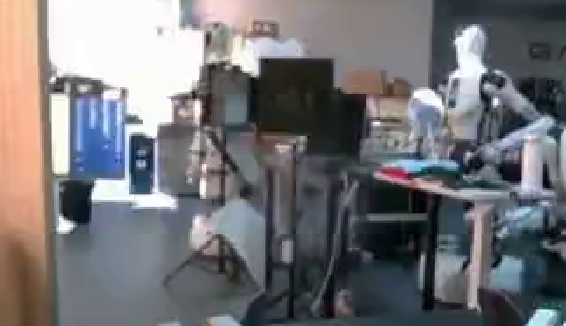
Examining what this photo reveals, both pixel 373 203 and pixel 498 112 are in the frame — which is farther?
pixel 373 203

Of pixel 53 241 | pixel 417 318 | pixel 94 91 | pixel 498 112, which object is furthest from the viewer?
pixel 94 91

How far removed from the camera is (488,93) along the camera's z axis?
2.95 metres

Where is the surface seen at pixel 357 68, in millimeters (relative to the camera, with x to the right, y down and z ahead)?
(974, -1198, 7300)

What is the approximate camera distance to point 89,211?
17.312ft

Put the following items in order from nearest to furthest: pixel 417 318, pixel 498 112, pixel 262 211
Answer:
pixel 417 318, pixel 498 112, pixel 262 211

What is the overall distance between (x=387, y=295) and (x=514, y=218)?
1.22m

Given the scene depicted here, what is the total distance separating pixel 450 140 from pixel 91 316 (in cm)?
207.6

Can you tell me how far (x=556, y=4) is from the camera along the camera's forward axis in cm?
659.9

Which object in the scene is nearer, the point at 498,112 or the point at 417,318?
the point at 417,318

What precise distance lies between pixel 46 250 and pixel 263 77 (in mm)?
1496

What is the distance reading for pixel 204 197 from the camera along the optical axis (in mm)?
6487

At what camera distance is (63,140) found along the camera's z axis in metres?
7.16

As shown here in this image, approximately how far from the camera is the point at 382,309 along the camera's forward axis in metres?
2.99

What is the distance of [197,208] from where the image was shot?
19.677 feet

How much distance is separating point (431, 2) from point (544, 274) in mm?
4957

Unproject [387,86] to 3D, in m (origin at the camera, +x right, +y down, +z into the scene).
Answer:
(1.363, -0.987, 7.333)

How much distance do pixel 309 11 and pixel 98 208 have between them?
340.4 centimetres

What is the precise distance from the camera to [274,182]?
149.35 inches

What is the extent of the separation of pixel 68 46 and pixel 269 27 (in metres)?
2.30

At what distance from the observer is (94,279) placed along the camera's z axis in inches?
140.00

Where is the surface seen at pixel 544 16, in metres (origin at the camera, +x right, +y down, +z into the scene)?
(3.179, -1.782, 6.669)

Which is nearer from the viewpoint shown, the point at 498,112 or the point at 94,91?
the point at 498,112
